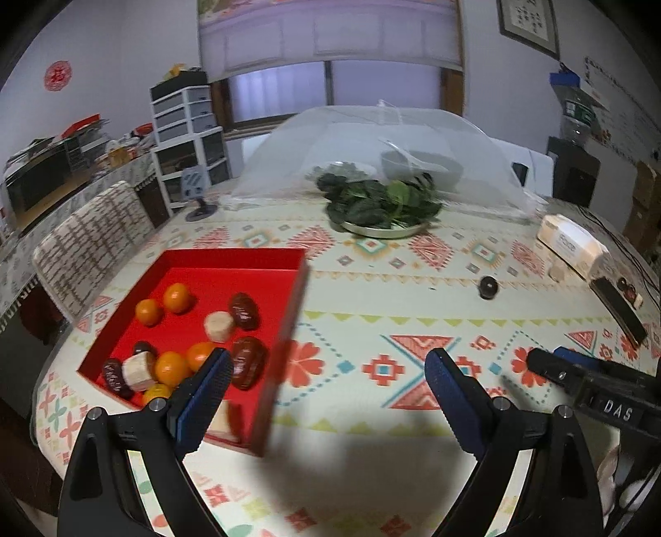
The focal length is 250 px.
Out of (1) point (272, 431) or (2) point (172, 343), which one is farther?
(2) point (172, 343)

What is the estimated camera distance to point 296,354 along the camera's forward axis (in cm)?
23.4

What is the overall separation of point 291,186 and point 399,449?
1.631 feet

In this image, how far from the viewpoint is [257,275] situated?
0.324 m

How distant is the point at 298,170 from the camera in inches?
20.57

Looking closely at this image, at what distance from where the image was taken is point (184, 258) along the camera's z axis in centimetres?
33.8

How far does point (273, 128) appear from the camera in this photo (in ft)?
4.446

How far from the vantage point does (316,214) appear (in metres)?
0.459

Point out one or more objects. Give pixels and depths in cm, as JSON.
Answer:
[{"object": "shallow red square tray", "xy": [231, 258], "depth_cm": 32.8}, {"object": "orange mandarins", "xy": [178, 296], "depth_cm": 26.2}]

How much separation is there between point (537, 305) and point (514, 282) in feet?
0.165

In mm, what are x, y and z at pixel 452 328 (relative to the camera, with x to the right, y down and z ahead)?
(131, 53, 245)

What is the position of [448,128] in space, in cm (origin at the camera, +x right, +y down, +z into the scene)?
(26.4, -33.3, 44.8)

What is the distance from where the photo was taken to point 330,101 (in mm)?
1283

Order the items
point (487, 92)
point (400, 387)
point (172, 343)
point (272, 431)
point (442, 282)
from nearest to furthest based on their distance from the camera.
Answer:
point (272, 431) → point (400, 387) → point (172, 343) → point (442, 282) → point (487, 92)

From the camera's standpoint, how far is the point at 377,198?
367 mm

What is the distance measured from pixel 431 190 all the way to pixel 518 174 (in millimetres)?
390

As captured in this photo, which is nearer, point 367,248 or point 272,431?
point 272,431

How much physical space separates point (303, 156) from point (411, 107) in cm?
118.9
